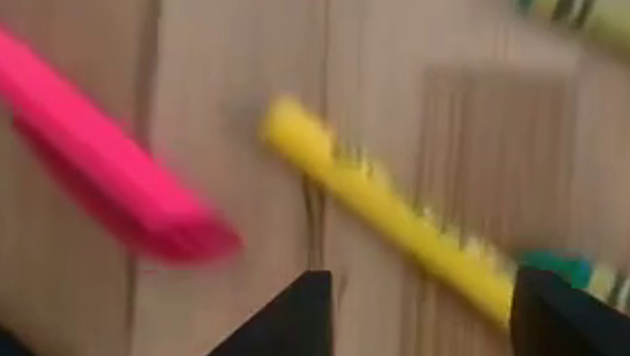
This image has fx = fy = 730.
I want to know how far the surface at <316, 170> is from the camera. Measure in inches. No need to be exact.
around 6 in
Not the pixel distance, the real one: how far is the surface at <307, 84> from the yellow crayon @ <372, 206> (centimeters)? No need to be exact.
around 3 cm
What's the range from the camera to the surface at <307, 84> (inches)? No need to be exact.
around 6 in
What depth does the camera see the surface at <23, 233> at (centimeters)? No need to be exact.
around 16 cm
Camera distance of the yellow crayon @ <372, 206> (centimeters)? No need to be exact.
around 14 cm
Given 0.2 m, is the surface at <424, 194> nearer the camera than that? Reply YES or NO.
YES
